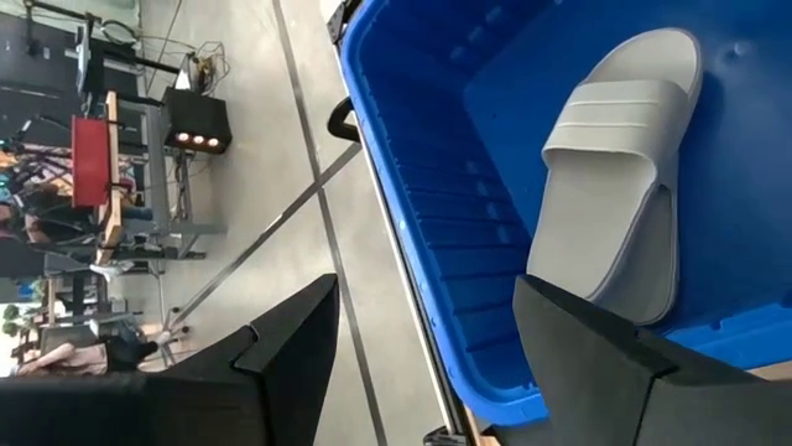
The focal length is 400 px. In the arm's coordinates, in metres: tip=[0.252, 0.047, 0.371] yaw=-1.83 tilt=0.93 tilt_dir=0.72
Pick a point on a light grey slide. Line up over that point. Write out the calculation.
Light grey slide: at (603, 247)
Spot straight below the gripper: (721, 277)
Error right in the picture ≈ -0.065 m
Error up in the picture ≈ 0.027 m
Picture right, in the arm's axes = (cos(yaw), sin(yaw)) = (cos(-1.83), sin(-1.83)) = (-0.256, -0.967)
Picture up, in the arm's axes = (-sin(yaw), cos(yaw)) = (0.967, -0.256)
Move = error right × picture right + error up × picture up = -0.065 × (-0.256, -0.967) + 0.027 × (0.967, -0.256) = (0.043, 0.056) m
Target = tip + move = (0.252, 0.047) + (0.043, 0.056) = (0.295, 0.103) m
Length of the move = √(0.043² + 0.056²) = 0.071 m
Lined up to begin with (within 0.02 m)? 0.071 ≥ 0.02, so no
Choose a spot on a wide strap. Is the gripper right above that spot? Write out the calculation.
Wide strap: at (623, 117)
Spot straight below the gripper: (721, 277)
Error right in the picture ≈ -0.038 m
Error up in the picture ≈ 0.135 m
Picture right, in the arm's axes = (cos(yaw), sin(yaw)) = (cos(-1.83), sin(-1.83)) = (-0.256, -0.967)
Picture up, in the arm's axes = (-sin(yaw), cos(yaw)) = (0.967, -0.256)
Move = error right × picture right + error up × picture up = -0.038 × (-0.256, -0.967) + 0.135 × (0.967, -0.256) = (0.140, 0.002) m
Target = tip + move = (0.252, 0.047) + (0.140, 0.002) = (0.392, 0.049) m
Length of the move = √(0.140² + 0.002²) = 0.140 m
Lined up (within 0.02 m)? 0.140 ≥ 0.02, so no
